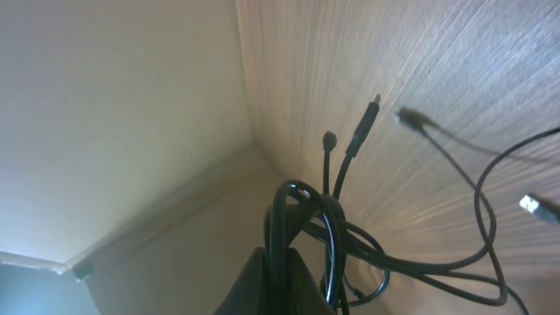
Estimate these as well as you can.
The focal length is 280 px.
| the surface at (388, 204) depth value (mm) | 511 |
| distance from camera to the surface at (529, 258) (mm) | 317 |
| the surface at (137, 274) → the surface at (408, 51) length (mm) | 1022 |
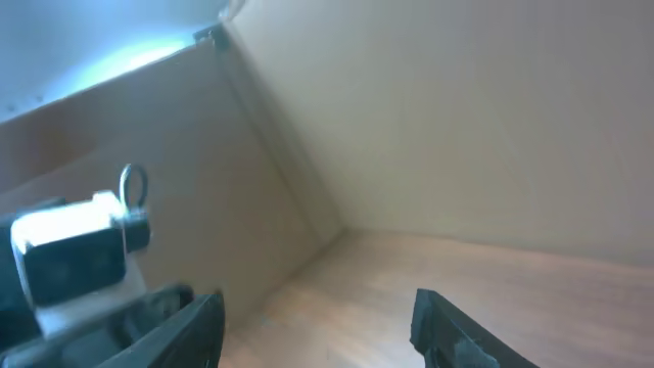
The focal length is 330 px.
| the surface at (554, 336) depth value (mm) | 492 |
| distance from camera to the surface at (586, 314) (mm) | 499 |
| the surface at (237, 84) → the surface at (433, 120) length (mm) | 632 |
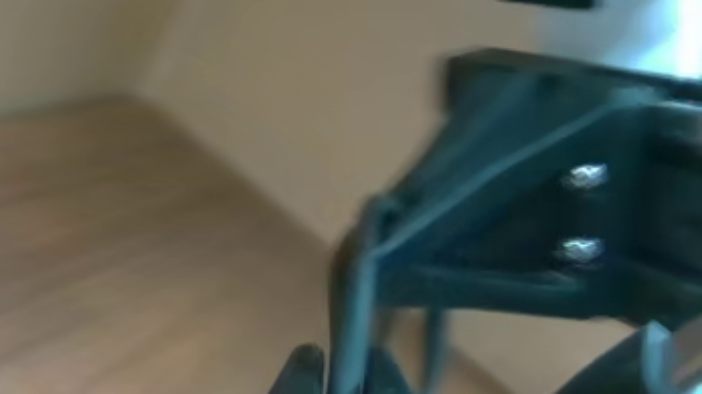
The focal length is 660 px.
| the surface at (213, 388) depth value (mm) | 642 |
| distance from camera to the surface at (488, 358) (mm) | 926 |
| the surface at (559, 128) → the surface at (130, 75) length (mm) | 910 |
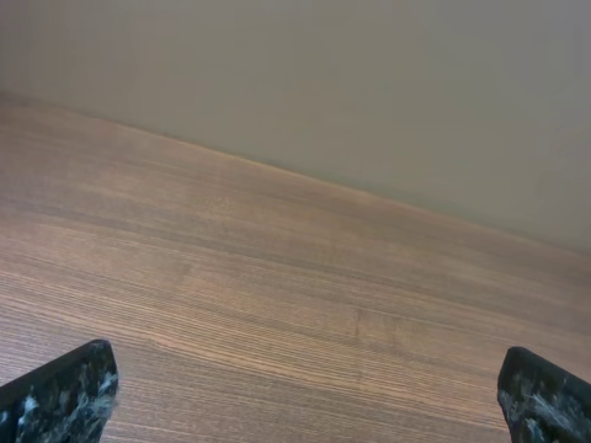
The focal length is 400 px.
| the surface at (585, 399) depth value (mm) | 66 |
| distance from camera to the surface at (446, 303) (mm) | 435 |
| the surface at (432, 346) → the surface at (488, 47) length (mm) | 416 |
